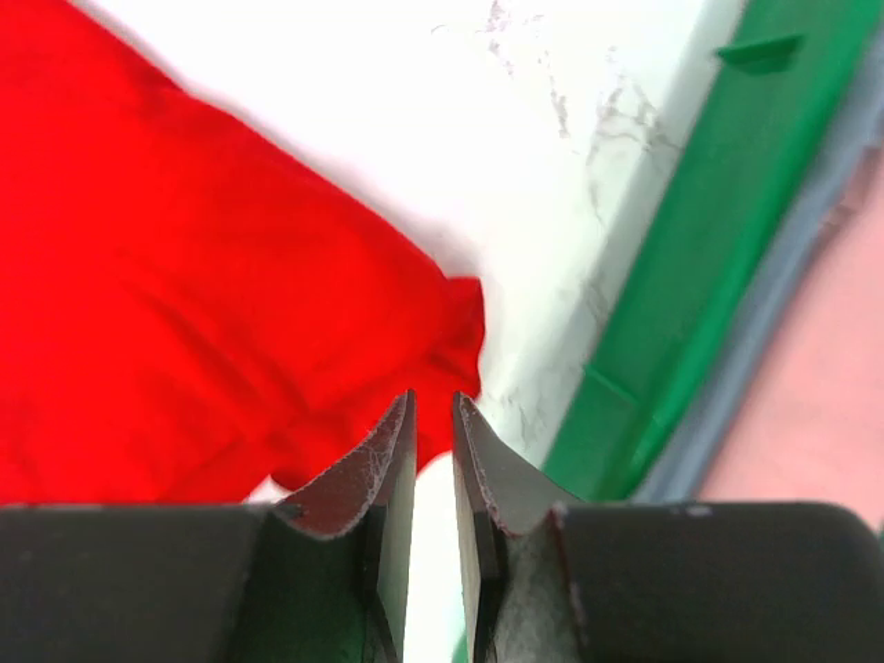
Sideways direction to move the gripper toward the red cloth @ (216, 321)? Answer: left
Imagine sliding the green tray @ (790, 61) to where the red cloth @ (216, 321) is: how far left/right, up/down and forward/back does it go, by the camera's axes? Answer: 0.183 metres left; 0.080 metres down; 0.013 metres forward
